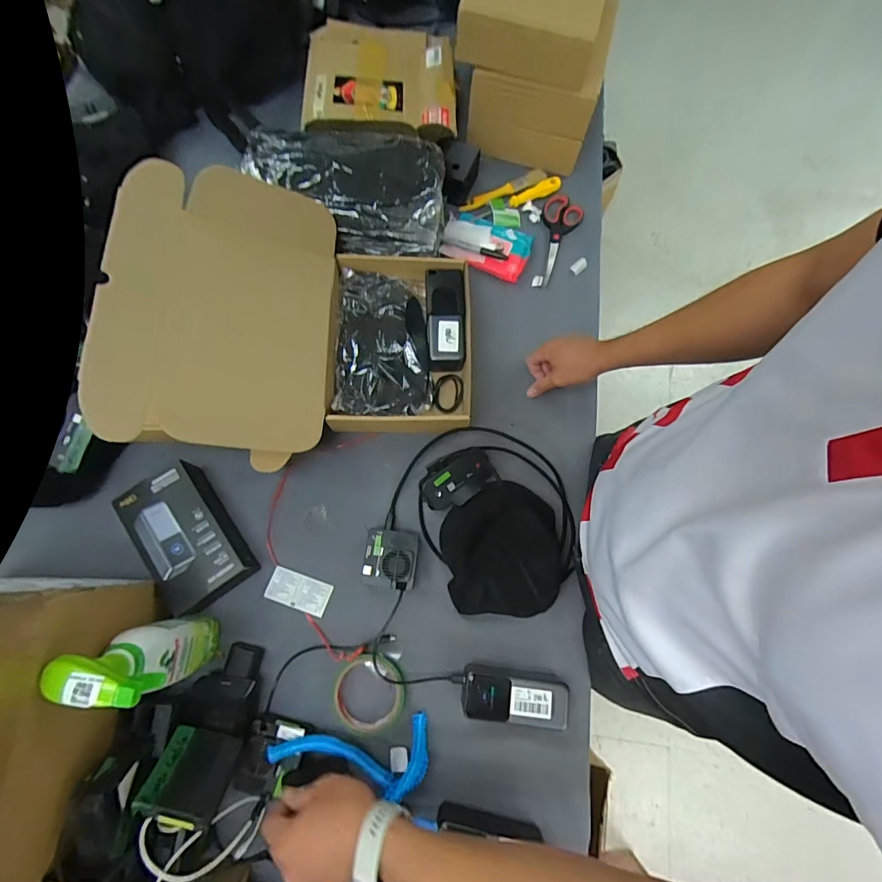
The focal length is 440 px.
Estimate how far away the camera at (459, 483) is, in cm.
63.7
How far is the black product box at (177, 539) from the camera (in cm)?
59.2
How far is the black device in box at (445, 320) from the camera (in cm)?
69.3
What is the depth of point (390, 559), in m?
0.58
